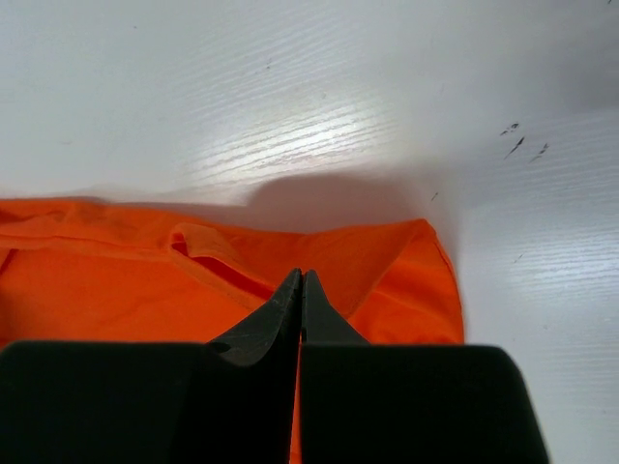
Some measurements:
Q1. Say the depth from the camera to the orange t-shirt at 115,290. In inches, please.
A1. 14.3 inches

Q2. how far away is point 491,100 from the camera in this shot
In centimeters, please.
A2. 22.1 centimeters

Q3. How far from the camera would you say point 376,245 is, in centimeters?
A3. 26.2 centimeters

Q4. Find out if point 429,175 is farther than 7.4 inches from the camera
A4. yes

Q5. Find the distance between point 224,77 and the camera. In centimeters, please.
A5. 25.9 centimeters

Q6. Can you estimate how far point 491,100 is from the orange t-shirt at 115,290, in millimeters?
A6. 356 millimeters

